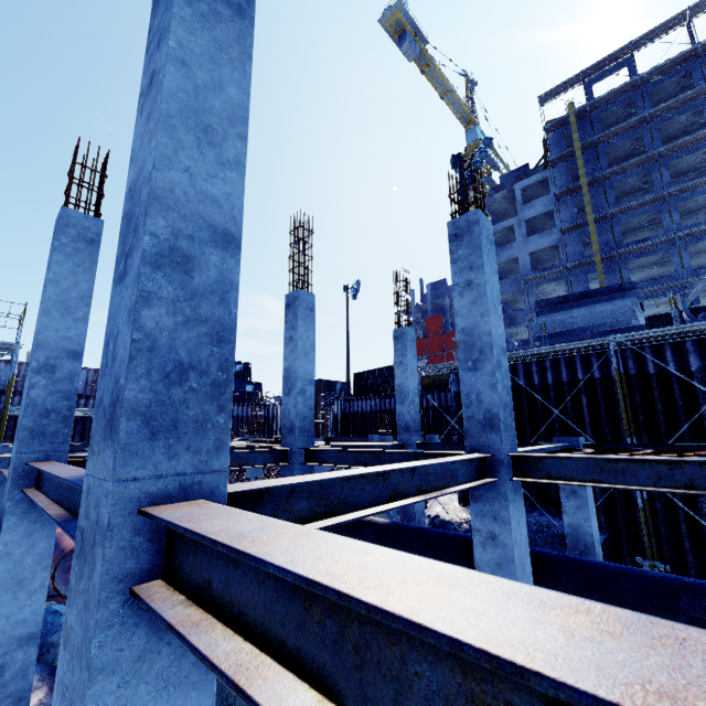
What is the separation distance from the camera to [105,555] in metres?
1.66

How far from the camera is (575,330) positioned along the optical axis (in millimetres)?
16203

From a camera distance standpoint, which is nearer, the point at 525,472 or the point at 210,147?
the point at 210,147

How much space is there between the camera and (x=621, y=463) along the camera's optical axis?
4527 mm

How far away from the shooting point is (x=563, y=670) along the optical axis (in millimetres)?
544

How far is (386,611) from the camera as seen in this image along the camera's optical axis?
730mm

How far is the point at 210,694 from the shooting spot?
1.89m

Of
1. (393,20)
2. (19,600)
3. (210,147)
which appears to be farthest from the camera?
(393,20)

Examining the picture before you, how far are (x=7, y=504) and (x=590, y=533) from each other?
36.9ft

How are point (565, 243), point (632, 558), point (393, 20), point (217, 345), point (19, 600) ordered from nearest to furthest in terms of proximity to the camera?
point (217, 345) < point (19, 600) < point (632, 558) < point (565, 243) < point (393, 20)

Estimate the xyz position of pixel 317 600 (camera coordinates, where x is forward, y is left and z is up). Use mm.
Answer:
(1065, 108, -747)

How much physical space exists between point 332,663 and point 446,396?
83.1ft

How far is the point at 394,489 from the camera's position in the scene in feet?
12.2

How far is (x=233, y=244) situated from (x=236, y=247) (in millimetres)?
30

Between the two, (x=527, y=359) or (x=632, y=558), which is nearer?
(x=632, y=558)

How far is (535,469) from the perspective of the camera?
519 cm

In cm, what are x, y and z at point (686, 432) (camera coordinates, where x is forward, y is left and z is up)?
(1073, -1015, -243)

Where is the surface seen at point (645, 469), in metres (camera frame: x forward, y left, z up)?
(4.36, -3.62, -1.44)

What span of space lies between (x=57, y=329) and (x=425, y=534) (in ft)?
28.1

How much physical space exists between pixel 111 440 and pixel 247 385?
124 feet

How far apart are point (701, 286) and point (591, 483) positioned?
1146 centimetres

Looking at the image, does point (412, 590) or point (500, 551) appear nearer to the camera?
point (412, 590)

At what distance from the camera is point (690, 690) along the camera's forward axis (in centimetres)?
50
